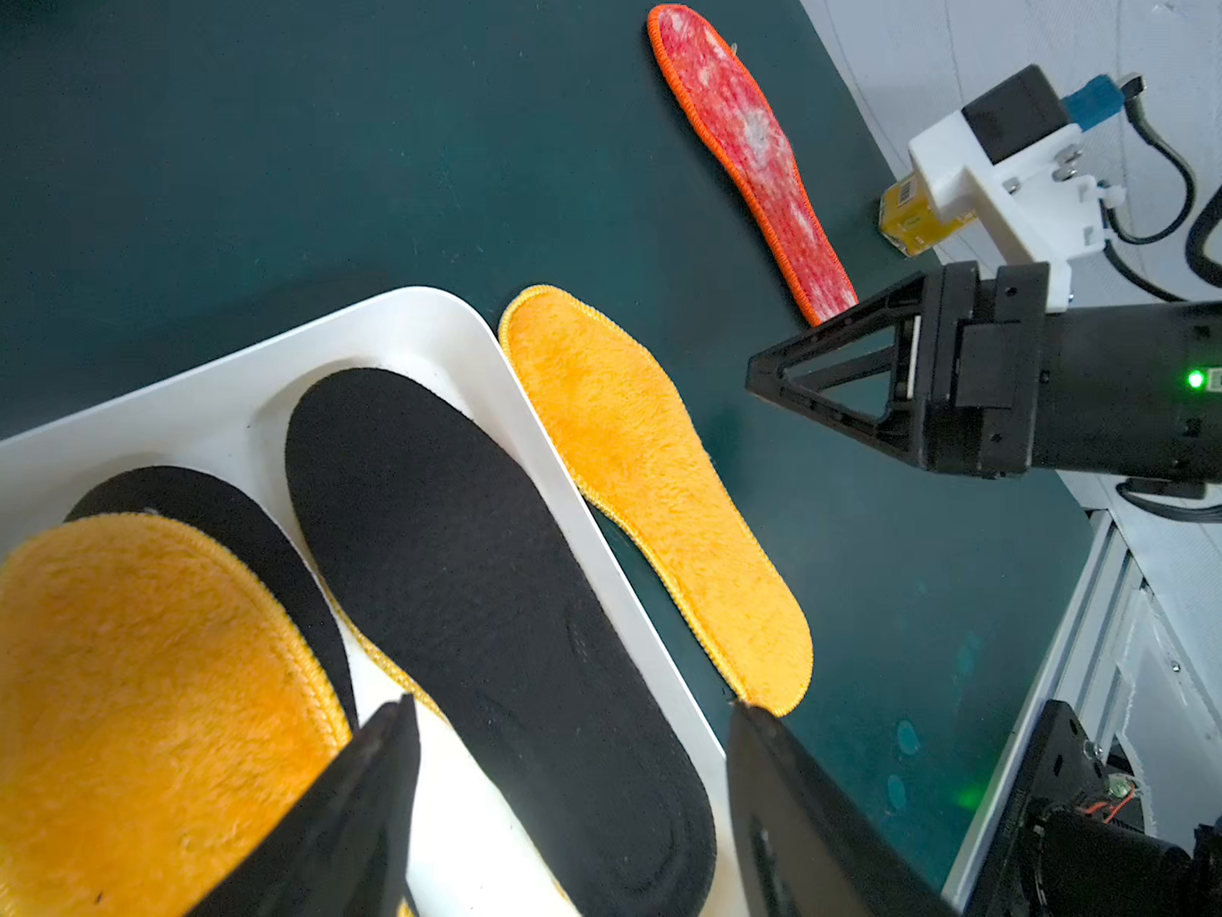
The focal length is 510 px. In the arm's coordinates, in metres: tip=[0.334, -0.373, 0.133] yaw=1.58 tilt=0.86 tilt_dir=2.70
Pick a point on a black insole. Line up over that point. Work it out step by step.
Black insole: at (224, 503)
Going straight down, the gripper lands at: (457, 676)
Gap right in the image ≈ -0.076 m
Gap up in the image ≈ 0.051 m
Image right, in the arm's axes = (cos(yaw), sin(yaw)) = (cos(1.58), sin(1.58)) = (-0.009, 1.000)
Image up, in the arm's axes = (-sin(yaw), cos(yaw)) = (-1.000, -0.009)
Move = gap right × image right + gap up × image up = -0.076 × (-0.009, 1.000) + 0.051 × (-1.000, -0.009) = (-0.050, -0.076) m
New position = tip + move = (0.334, -0.373) + (-0.050, -0.076) = (0.284, -0.449) m
Distance to move = √((-0.050)² + (-0.076)²) = 0.091 m
Lined up before moving (within 0.02 m)? 0.091 ≥ 0.02, so no
